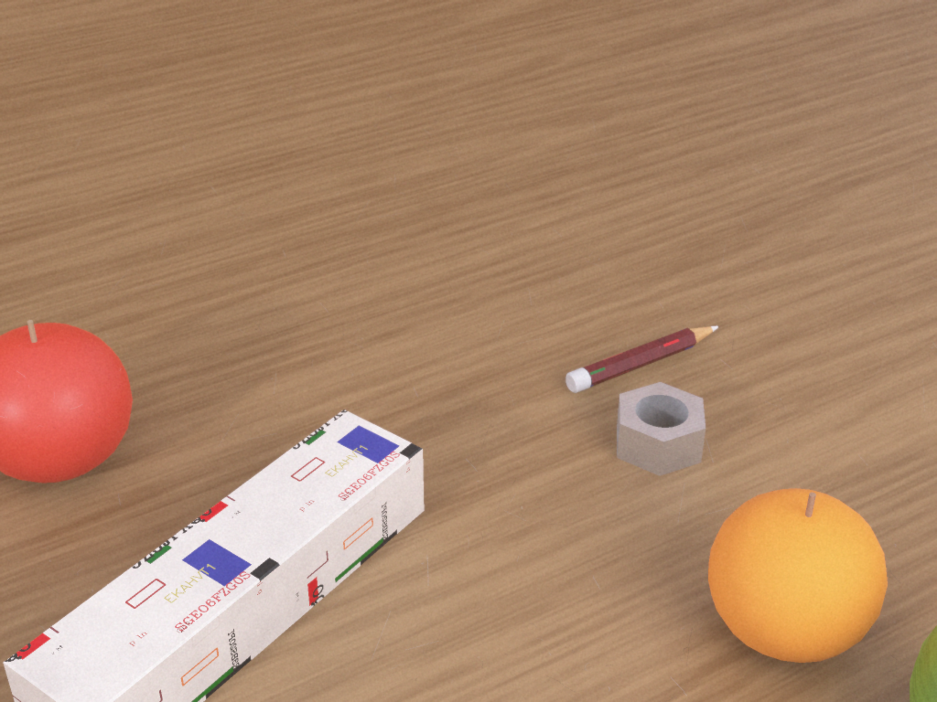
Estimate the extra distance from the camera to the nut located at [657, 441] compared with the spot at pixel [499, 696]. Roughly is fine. 93 mm
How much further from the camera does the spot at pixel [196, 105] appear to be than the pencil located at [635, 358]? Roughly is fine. 251 mm
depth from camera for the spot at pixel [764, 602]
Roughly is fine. 495 mm
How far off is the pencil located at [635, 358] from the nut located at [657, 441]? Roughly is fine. 78 mm
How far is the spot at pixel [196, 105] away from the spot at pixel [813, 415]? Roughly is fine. 487 mm
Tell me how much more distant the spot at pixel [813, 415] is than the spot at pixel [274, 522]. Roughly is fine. 116 mm
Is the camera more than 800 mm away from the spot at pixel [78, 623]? nope
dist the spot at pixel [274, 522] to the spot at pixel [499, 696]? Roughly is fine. 111 mm
